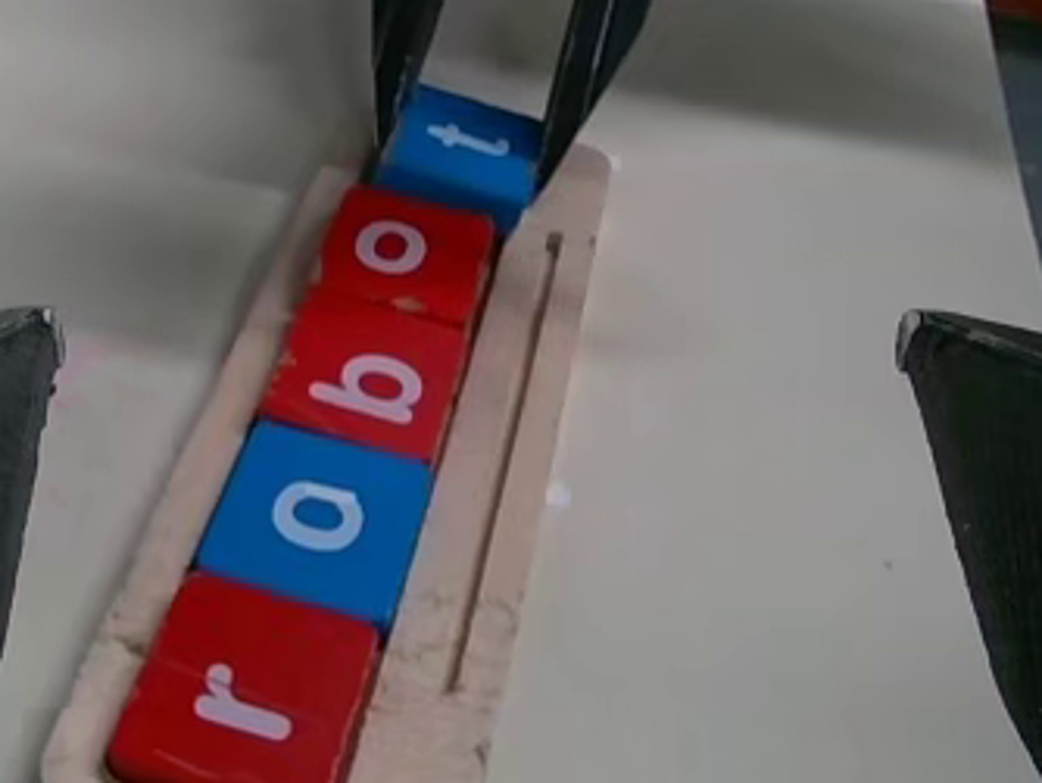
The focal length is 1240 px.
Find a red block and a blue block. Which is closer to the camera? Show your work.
Red block: pixel (251, 694), depth ≈ 18.5 cm
Blue block: pixel (319, 516), depth ≈ 20.8 cm
Comparison: 18.5 < 20.8
Answer: red block
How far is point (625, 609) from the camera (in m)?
0.208
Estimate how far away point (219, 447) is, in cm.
22.1
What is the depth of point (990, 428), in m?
0.090
